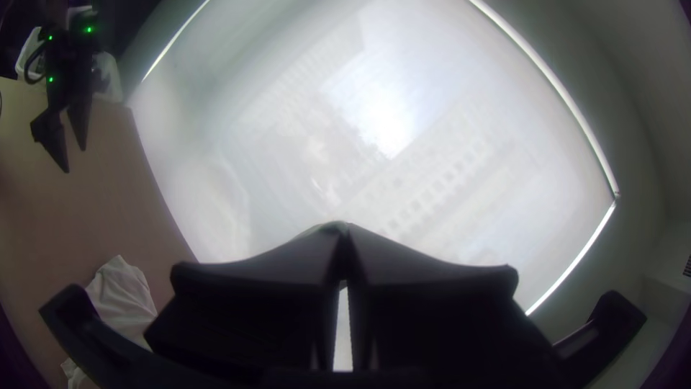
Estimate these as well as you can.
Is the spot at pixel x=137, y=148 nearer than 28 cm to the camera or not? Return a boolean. False
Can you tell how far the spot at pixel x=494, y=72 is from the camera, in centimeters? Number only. 66.3
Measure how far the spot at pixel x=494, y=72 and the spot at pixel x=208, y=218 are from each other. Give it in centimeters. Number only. 115.0
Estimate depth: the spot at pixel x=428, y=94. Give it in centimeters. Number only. 70.8
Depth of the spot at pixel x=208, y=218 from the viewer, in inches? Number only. 32.8
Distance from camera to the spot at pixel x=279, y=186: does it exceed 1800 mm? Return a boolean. False
